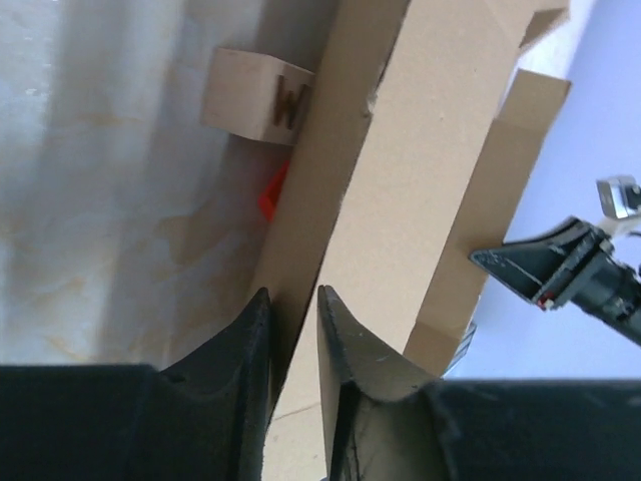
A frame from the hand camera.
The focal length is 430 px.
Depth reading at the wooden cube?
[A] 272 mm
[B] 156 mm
[B]
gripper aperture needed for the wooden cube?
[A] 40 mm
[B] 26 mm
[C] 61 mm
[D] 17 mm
[A]
